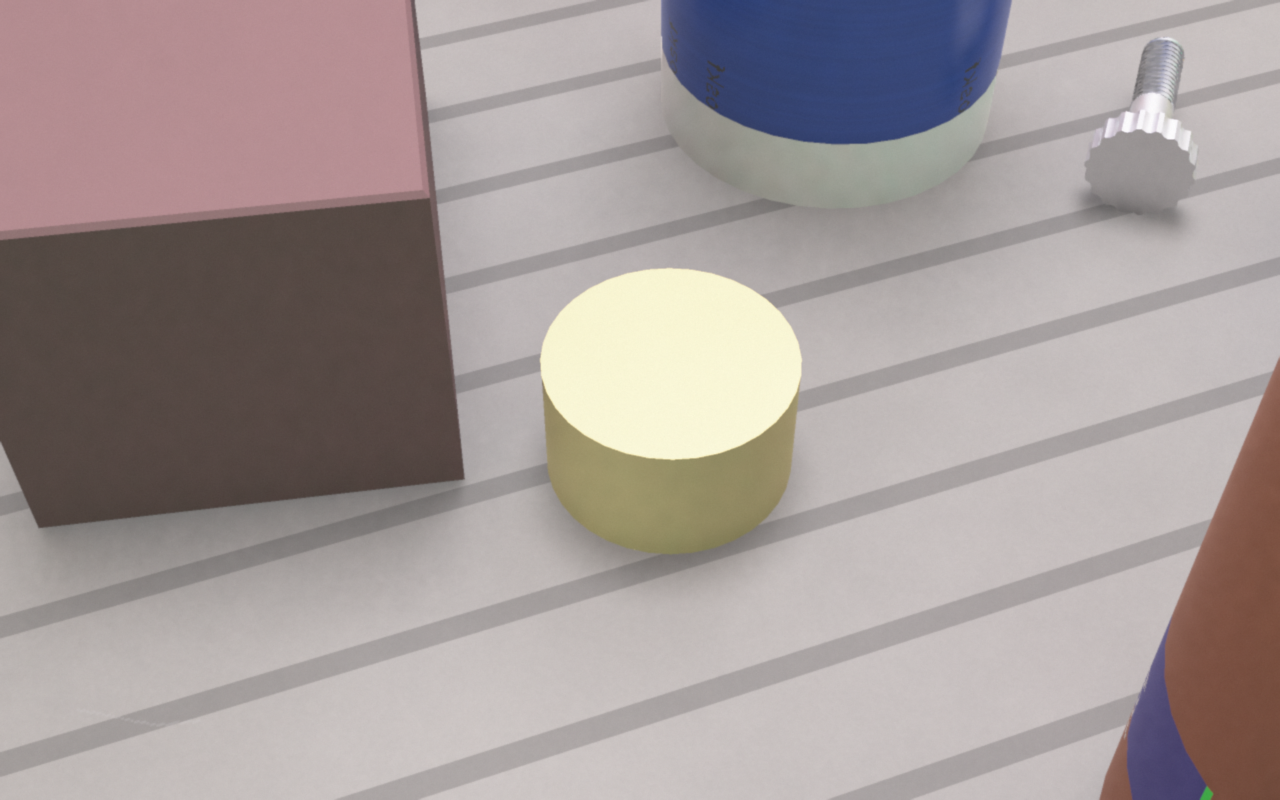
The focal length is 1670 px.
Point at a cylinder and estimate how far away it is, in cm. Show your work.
Position in the image: (670, 409)
Edge pixels: (671, 269), (671, 553)
Size in the image = 553 − 269 = 284 px
Actual size ≈ 4.4 cm
Depth = focal length × actual size ÷ size in the image = 1670 × 4.4 ÷ 284 = 25.9 cm
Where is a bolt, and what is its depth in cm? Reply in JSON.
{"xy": [1146, 140], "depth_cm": 29.1}
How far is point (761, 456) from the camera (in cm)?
24.3
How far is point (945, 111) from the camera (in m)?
0.29
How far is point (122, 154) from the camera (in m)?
0.22
